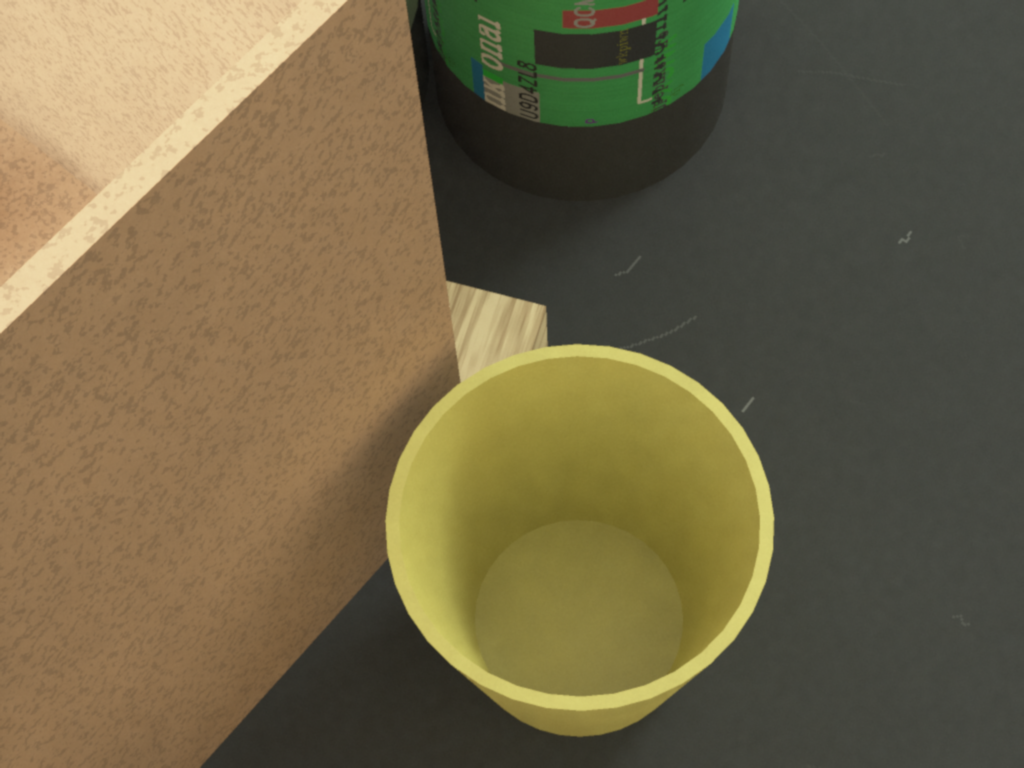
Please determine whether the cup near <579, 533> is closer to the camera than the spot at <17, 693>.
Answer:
no
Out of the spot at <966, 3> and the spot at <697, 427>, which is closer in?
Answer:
spot at <697, 427>
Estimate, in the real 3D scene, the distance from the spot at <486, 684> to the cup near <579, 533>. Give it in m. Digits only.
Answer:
0.098
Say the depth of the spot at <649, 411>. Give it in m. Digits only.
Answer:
0.418
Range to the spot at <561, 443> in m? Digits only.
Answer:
0.437
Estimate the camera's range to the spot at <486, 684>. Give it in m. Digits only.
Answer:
0.375
